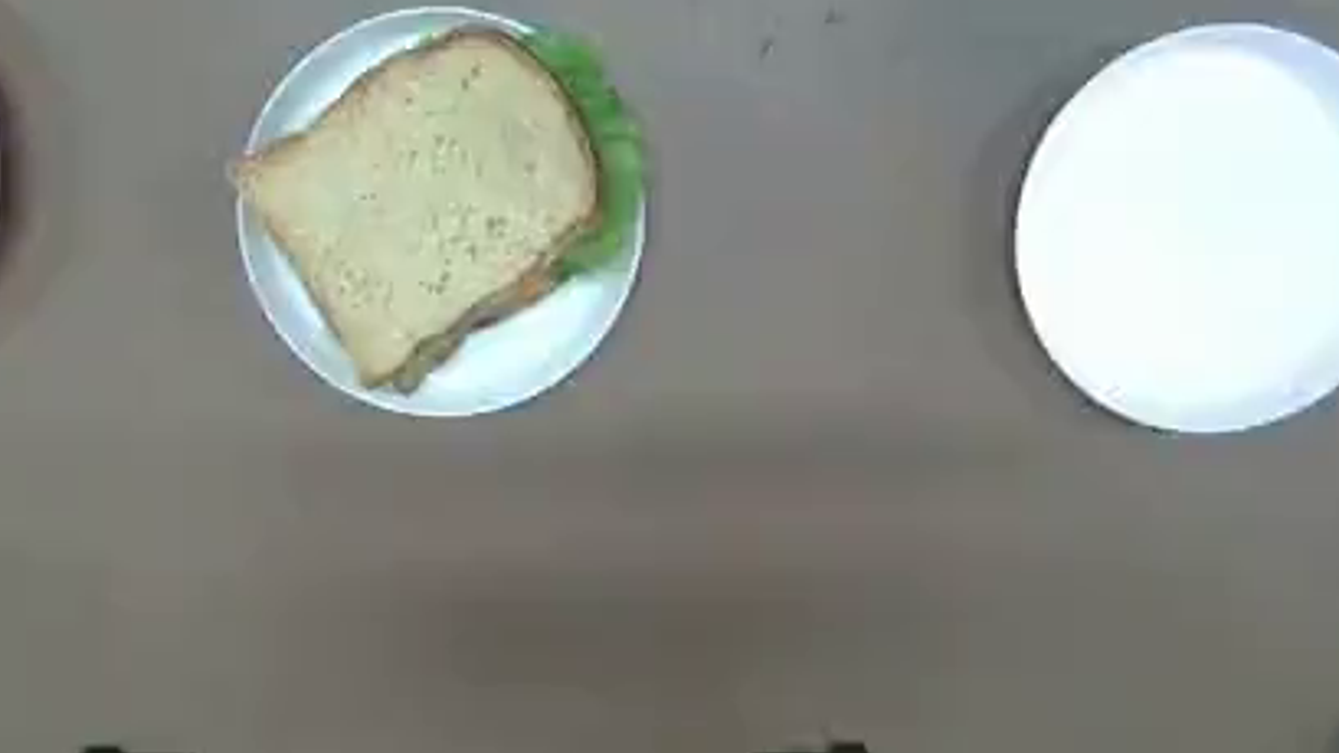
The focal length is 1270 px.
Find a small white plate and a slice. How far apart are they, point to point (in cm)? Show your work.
Small white plate: pixel (1222, 194), depth ≈ 57.8 cm
Slice: pixel (430, 204), depth ≈ 52.7 cm
Offset in the image plane ≈ 35.8 cm
Depth offset = 57.8 − 52.7 = 5.1 cm
Straight-line distance = √(offset in the image plane² + depth offset²) = √(35.8² + 5.1²) = 36.2 cm
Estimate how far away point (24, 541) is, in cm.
62.2
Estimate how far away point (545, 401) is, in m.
0.60
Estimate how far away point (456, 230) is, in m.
0.53
